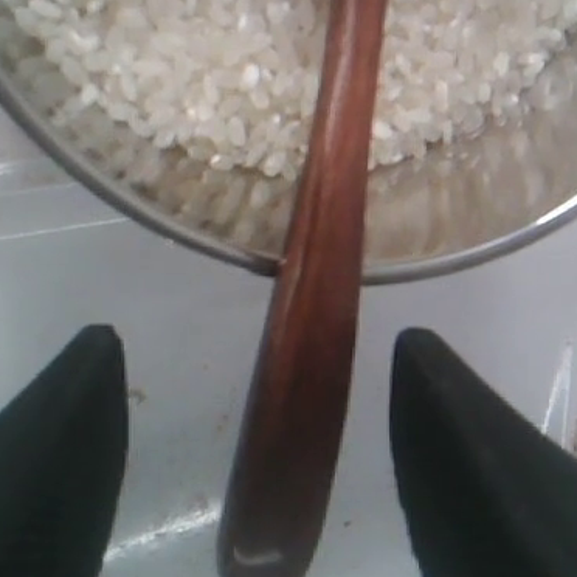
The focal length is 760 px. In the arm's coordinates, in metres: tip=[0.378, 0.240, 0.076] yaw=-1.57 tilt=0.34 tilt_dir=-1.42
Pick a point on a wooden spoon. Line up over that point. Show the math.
Wooden spoon: pixel (297, 404)
Spot straight below the gripper: (259, 416)
Offset right in the image: about 0.005 m
Offset up in the image: about 0.002 m
Image right, in the arm's axes = (cos(yaw), sin(yaw)) = (cos(-1.57), sin(-1.57)) = (0.001, -1.000)
Image up, in the arm's axes = (-sin(yaw), cos(yaw)) = (1.000, 0.001)
Move = offset right * image right + offset up * image up = 0.005 * (0.001, -1.000) + 0.002 * (1.000, 0.001) = (0.002, -0.005) m
Goal = tip + move = (0.378, 0.240) + (0.002, -0.005) = (0.380, 0.235) m
Distance to move = sqrt(0.002^2 + (-0.005)^2) = 0.005 m
Lined up before moving (within 0.02 m)? 0.005 < 0.02, so yes
